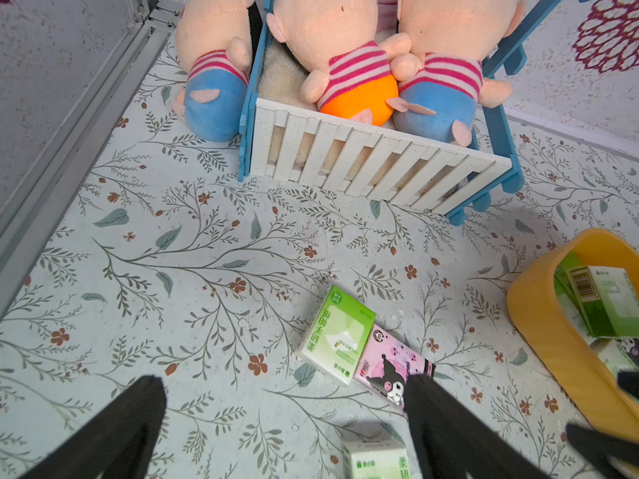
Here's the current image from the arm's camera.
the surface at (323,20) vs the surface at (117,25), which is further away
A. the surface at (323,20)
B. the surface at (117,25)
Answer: B.
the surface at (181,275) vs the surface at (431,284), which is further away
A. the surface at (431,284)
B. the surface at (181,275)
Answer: A.
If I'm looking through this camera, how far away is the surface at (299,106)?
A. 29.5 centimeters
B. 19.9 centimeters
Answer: A.
